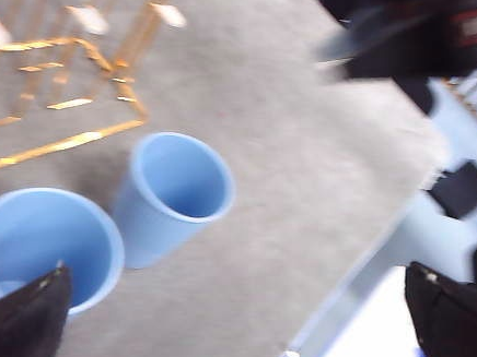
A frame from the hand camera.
the blue cup at <176, 190> along-axis offset from fingertips (cm): 29
lateral correction for the blue cup at <176, 190> (cm): 5 left
